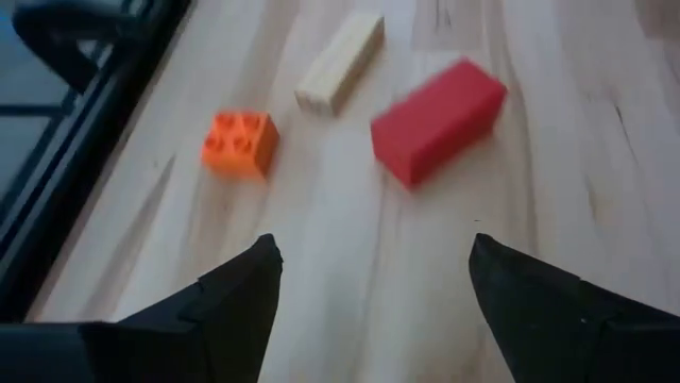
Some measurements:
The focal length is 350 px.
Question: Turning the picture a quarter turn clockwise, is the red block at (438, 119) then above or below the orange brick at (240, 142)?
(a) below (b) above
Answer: a

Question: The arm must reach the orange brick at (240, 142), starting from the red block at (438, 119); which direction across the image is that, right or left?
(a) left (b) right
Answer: a

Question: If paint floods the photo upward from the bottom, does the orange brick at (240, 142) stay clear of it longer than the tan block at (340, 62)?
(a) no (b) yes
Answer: a

